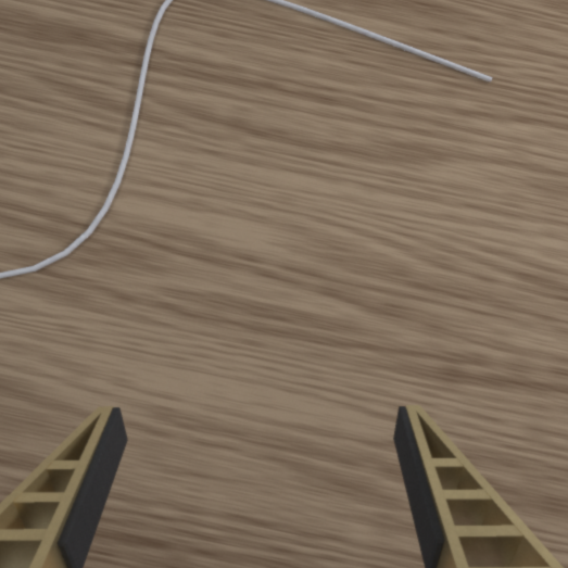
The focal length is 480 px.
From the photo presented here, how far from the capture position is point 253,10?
337 mm

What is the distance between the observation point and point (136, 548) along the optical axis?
258 mm

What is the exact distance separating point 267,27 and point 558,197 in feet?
0.75

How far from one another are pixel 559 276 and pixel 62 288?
1.006 feet

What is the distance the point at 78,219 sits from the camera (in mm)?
297

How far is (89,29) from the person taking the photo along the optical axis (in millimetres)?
328

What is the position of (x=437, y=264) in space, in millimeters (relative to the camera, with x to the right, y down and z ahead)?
(96, -12, 300)

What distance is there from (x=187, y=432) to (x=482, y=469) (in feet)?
0.56

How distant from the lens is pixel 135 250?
294mm

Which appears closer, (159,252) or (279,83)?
(159,252)

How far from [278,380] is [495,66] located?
264 millimetres

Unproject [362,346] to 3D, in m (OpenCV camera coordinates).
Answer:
(0.047, 0.038, 0.286)

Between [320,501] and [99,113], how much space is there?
0.28 meters

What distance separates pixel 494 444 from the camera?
27.6cm

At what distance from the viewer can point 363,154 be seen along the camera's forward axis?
0.32m

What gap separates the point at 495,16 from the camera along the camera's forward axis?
344 millimetres

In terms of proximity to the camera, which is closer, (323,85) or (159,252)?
(159,252)

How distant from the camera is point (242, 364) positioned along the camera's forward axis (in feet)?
0.92

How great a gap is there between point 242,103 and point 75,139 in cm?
11.0

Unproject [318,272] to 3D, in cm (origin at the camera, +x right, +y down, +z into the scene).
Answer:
(2.2, -0.7, 29.6)
